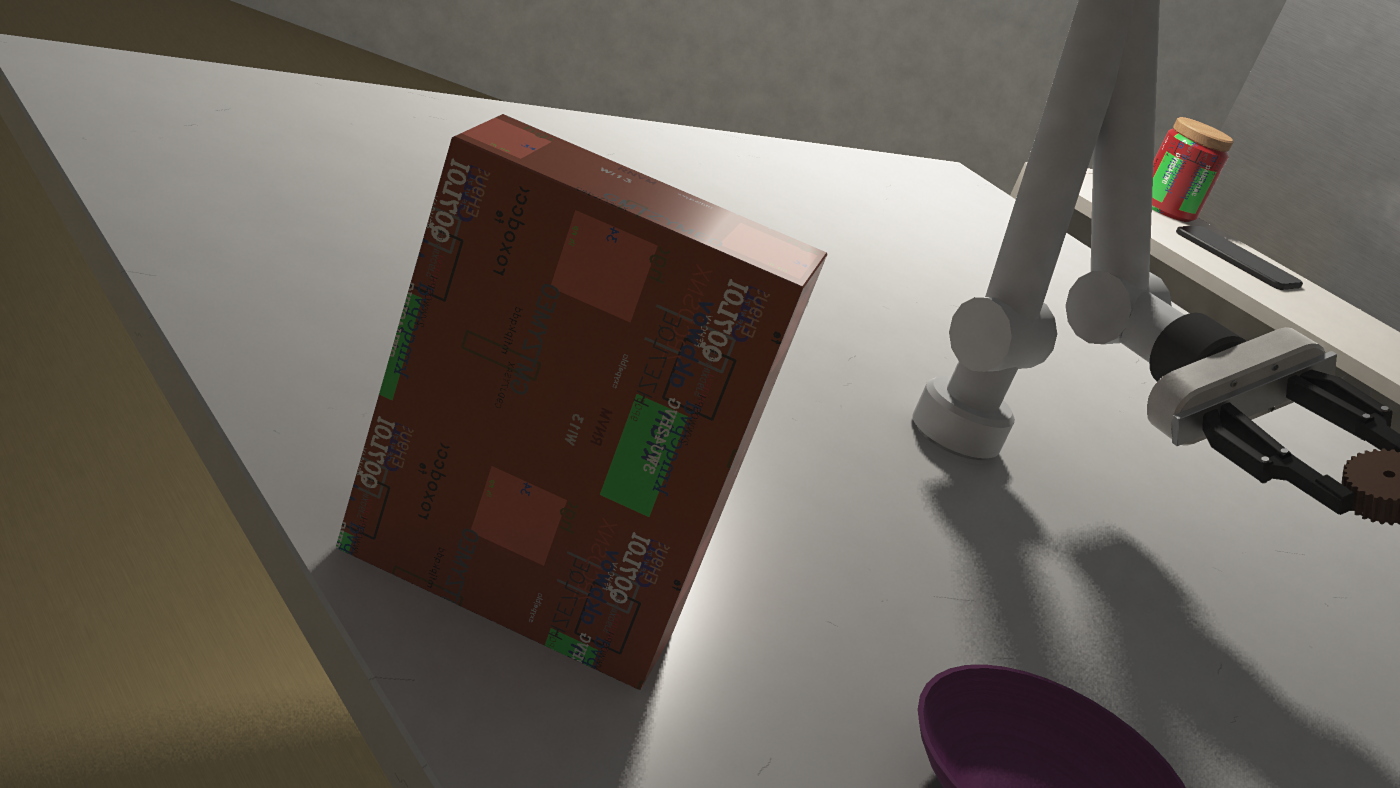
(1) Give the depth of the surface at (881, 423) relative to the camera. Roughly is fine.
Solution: 113 cm
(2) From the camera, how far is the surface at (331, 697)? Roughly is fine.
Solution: 173 cm
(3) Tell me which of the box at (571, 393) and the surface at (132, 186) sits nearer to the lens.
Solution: the box at (571, 393)
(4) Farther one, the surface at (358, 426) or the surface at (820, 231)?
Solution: the surface at (820, 231)
